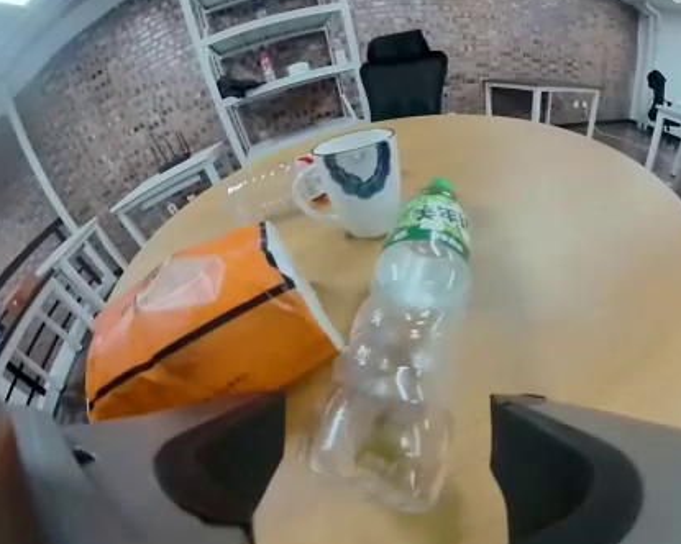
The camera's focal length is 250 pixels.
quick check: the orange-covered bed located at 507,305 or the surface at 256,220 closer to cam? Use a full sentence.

There isn't an orange-covered bed in this view.

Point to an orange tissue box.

187,318

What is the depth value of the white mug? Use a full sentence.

The photo places the white mug at a depth of 7.8 in.

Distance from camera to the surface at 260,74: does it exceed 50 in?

yes

